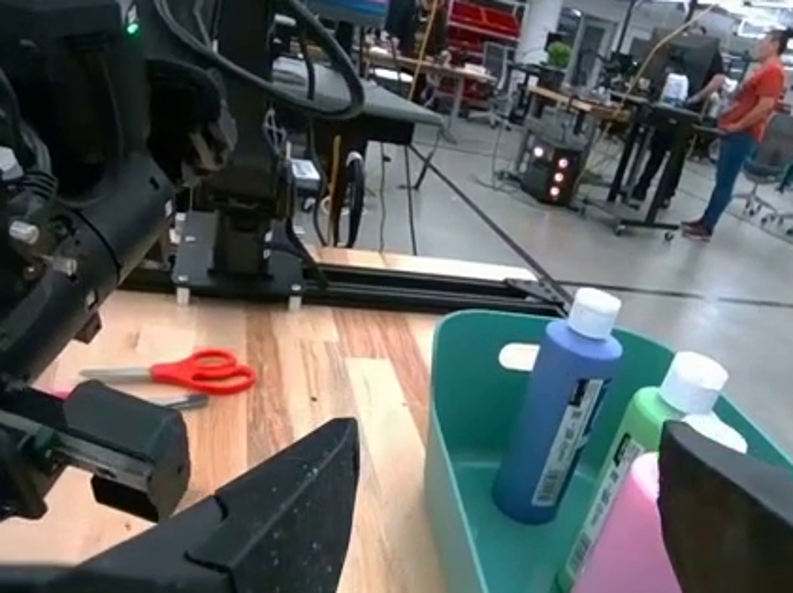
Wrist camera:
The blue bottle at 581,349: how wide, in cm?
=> 4.6 cm
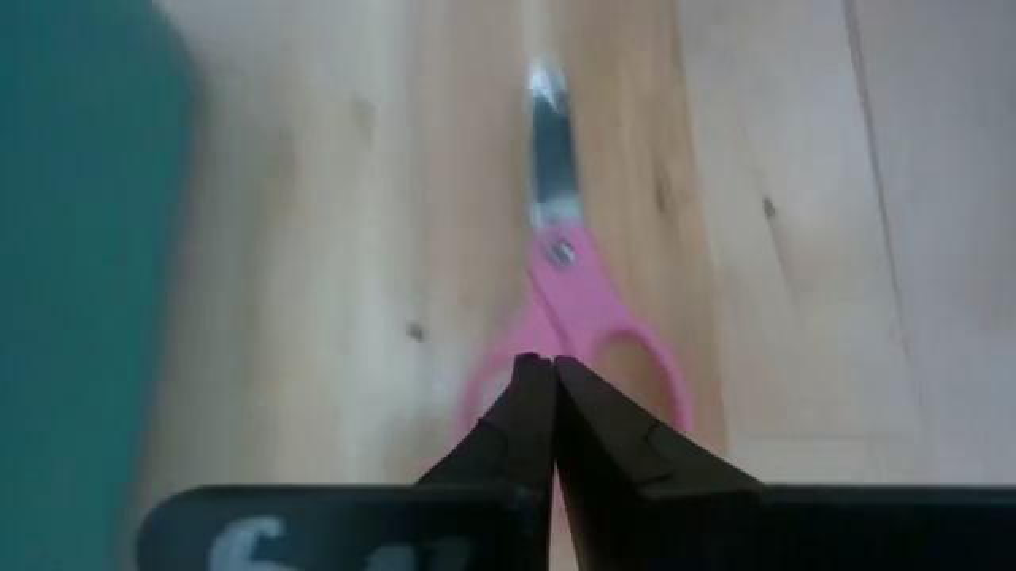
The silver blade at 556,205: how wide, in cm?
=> 1.0 cm
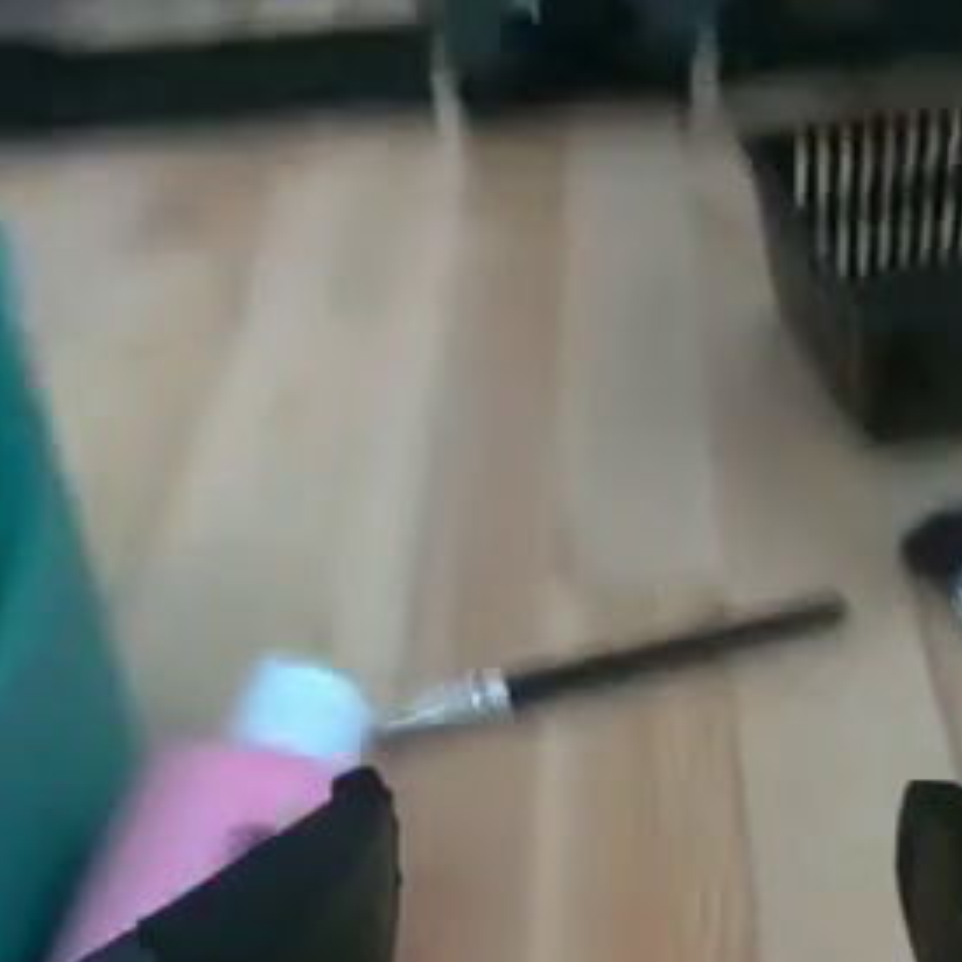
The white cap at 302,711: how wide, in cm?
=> 2.6 cm
